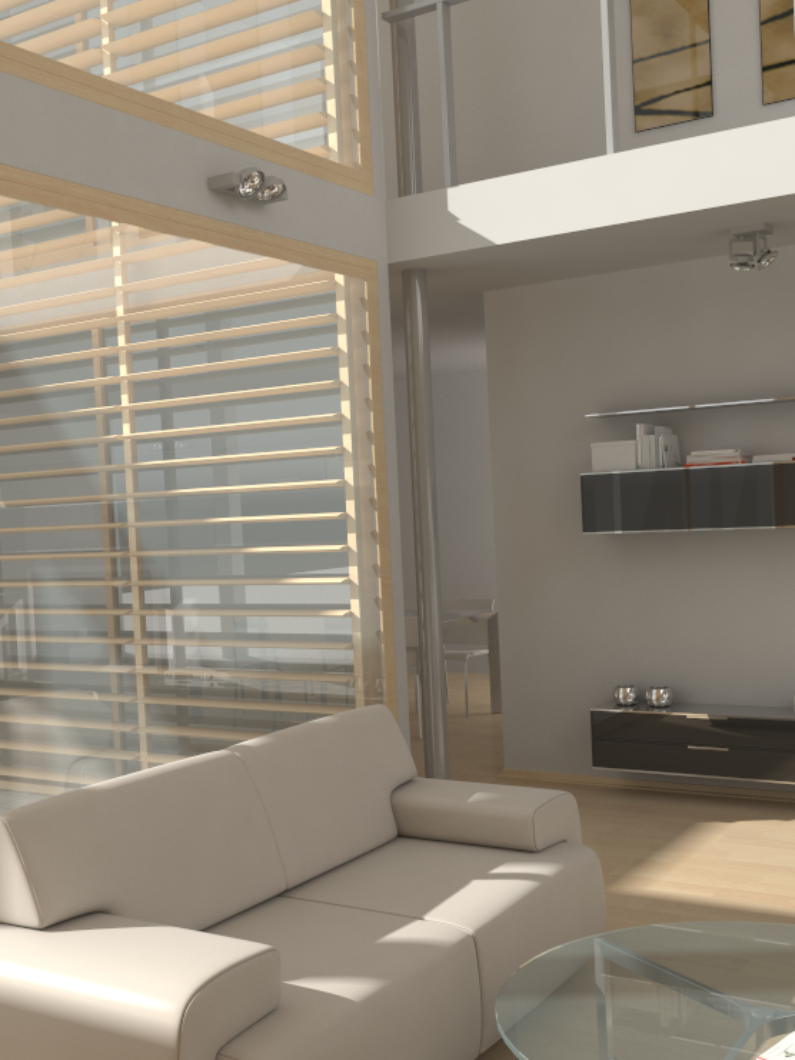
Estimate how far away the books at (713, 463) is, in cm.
618.0
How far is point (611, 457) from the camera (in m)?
6.377
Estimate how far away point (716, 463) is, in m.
6.170
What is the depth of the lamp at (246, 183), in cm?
505.0
